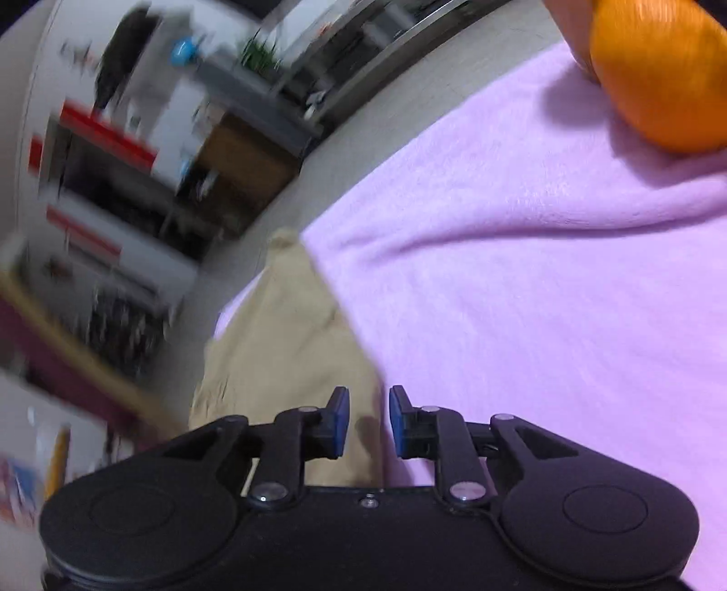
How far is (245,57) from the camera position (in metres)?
1.483

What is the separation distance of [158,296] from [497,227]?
3830mm

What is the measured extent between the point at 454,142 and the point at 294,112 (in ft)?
6.298

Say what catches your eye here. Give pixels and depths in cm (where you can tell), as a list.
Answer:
- blanket (522, 272): 14.2 cm
- orange sleeve (658, 68)

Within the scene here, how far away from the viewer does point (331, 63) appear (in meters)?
1.573

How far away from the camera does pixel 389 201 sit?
24.9cm

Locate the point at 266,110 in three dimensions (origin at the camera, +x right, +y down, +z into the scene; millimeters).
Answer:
(-621, -1235, 1703)

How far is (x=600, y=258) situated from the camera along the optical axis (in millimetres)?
113

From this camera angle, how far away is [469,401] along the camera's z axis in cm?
13.7

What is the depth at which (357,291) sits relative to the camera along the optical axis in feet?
0.767

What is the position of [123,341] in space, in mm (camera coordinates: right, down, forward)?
(-3080, 351, 3380)

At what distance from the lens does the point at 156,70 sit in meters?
1.449

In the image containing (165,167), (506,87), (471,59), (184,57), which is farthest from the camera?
(165,167)

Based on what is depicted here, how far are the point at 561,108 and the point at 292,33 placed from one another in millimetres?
2089

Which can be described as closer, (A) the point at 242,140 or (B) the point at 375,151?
(B) the point at 375,151

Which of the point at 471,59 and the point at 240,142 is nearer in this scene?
the point at 471,59

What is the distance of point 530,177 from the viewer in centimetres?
15.4

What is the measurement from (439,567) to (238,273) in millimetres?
2198
